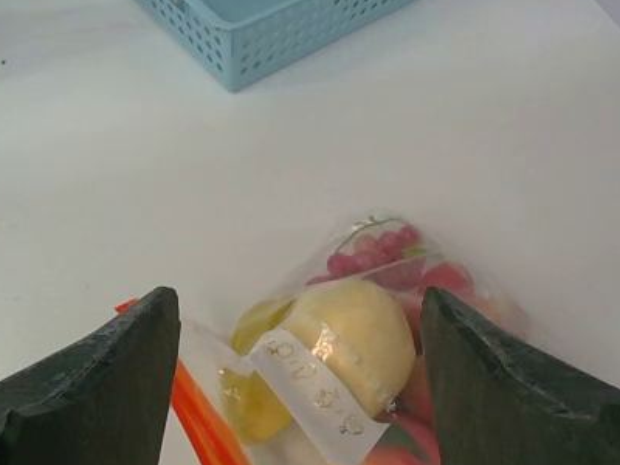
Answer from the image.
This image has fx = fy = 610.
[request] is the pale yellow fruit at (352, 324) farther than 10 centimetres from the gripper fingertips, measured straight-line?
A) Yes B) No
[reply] A)
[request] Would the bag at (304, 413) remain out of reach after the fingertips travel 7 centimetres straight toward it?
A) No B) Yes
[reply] B)
